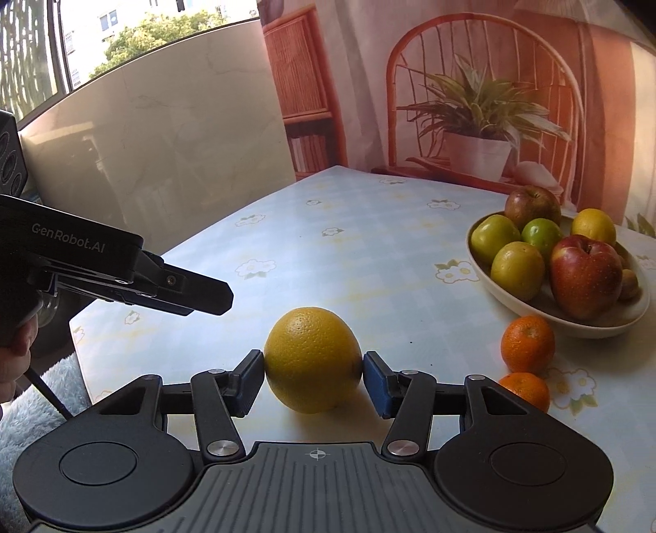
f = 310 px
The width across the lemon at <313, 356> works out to 4 cm.
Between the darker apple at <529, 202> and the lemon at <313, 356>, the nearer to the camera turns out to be the lemon.
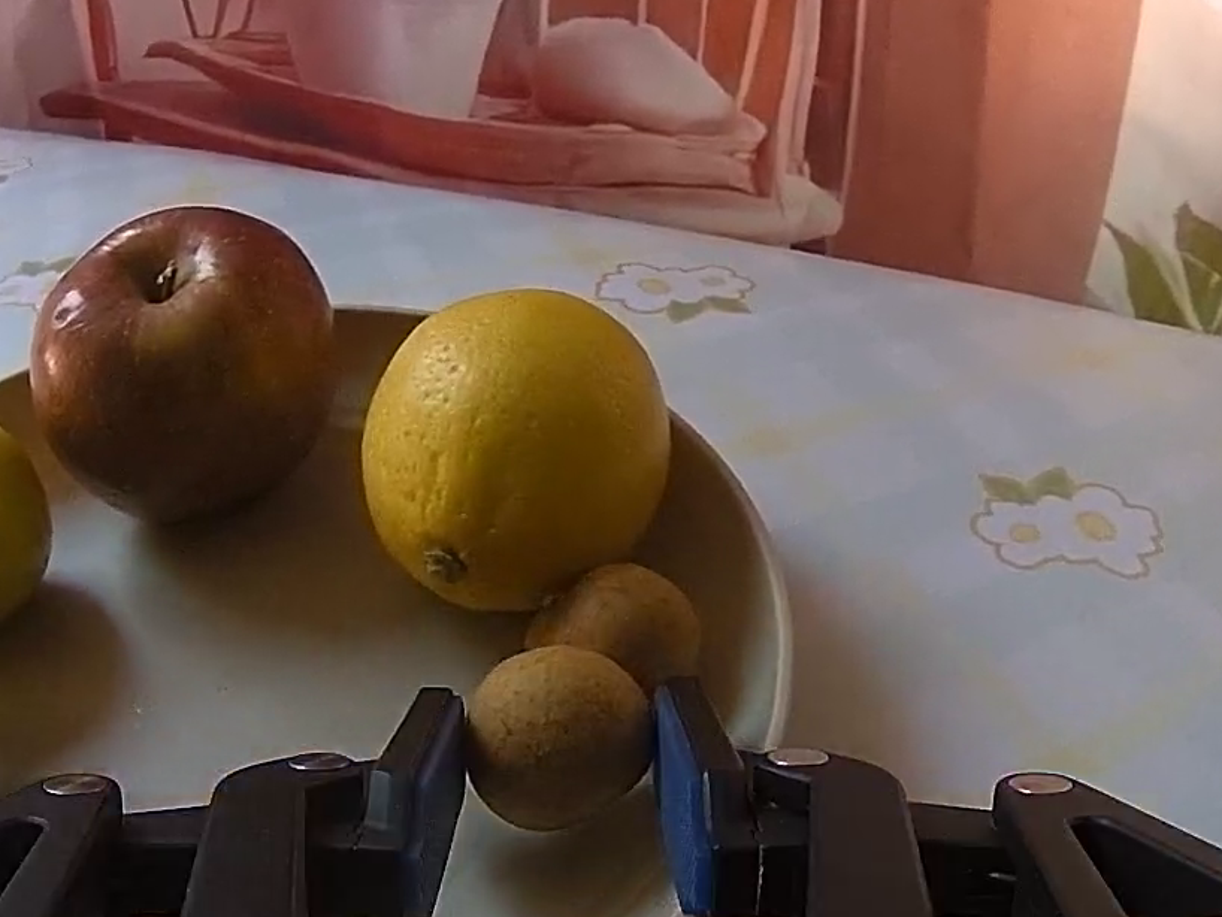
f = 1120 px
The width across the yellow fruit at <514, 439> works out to 5 cm.
